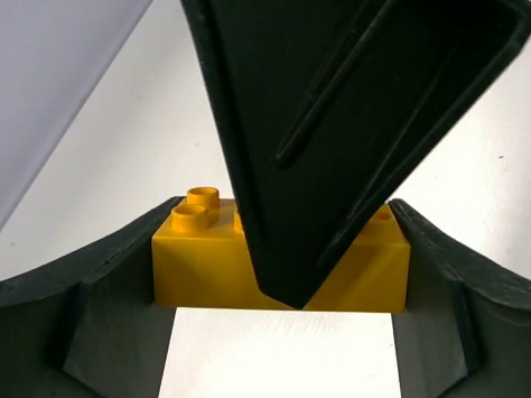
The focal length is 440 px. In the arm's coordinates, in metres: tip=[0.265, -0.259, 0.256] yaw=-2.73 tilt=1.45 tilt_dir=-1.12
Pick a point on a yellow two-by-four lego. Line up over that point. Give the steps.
Yellow two-by-four lego: pixel (204, 259)
Going straight down, the gripper lands at: (390, 334)
Offset right in the image ≈ -0.008 m
Offset up in the image ≈ -0.028 m (measured in the arm's xy plane; from this camera angle, the point appears above the landing spot)
Image right, in the arm's axes = (cos(yaw), sin(yaw)) = (cos(-2.73), sin(-2.73)) = (-0.916, -0.400)
Image up, in the arm's axes = (-sin(yaw), cos(yaw)) = (0.400, -0.916)
Move = offset right · image right + offset up · image up = -0.008 · (-0.916, -0.400) + (-0.028) · (0.400, -0.916) = (-0.004, 0.029) m
Goal = tip + move = (0.265, -0.259) + (-0.004, 0.029) = (0.261, -0.230) m
Length of the move = √((-0.004)² + 0.029²) = 0.029 m
Lined up to begin with (within 0.02 m)? 0.029 ≥ 0.02, so no
